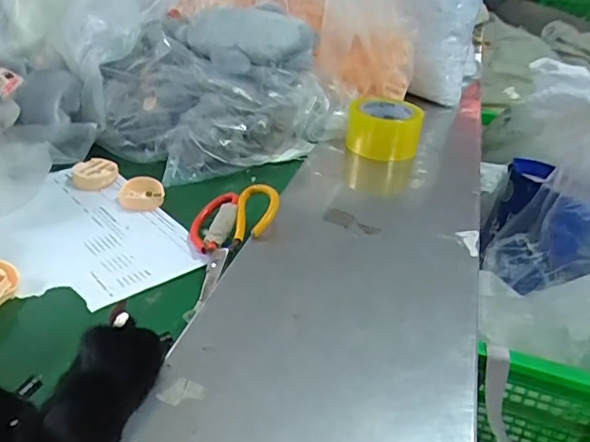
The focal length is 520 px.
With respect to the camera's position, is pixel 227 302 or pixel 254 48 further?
pixel 254 48

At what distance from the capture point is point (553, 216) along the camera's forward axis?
0.899 meters

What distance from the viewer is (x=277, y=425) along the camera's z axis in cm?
37.2

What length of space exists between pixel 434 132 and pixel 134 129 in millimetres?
536

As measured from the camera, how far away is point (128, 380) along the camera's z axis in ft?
1.225

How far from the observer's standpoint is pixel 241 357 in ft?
1.374

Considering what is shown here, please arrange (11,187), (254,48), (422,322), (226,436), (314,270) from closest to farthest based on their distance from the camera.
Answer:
(226,436), (422,322), (314,270), (11,187), (254,48)

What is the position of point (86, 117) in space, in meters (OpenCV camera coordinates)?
(-0.293, -0.146, 0.736)

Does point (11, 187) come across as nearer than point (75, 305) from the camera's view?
No

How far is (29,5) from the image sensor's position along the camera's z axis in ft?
2.665

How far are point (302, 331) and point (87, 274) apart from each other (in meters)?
0.234

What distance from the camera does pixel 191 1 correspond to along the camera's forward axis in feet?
3.132

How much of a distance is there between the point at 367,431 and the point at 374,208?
1.039 ft

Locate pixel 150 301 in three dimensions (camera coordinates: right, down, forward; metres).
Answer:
(-0.140, 0.078, 0.506)

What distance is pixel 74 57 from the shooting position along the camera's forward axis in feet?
2.437

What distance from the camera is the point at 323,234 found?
0.575 m

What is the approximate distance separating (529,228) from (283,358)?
66.9cm

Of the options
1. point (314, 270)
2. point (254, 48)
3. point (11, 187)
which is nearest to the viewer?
point (314, 270)

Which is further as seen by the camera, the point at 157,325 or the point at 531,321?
the point at 531,321

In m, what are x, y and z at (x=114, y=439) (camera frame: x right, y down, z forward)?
(-0.117, 0.143, 0.340)

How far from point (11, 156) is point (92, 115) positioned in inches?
5.05

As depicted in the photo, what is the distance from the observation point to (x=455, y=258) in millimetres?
556

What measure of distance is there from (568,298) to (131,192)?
566mm
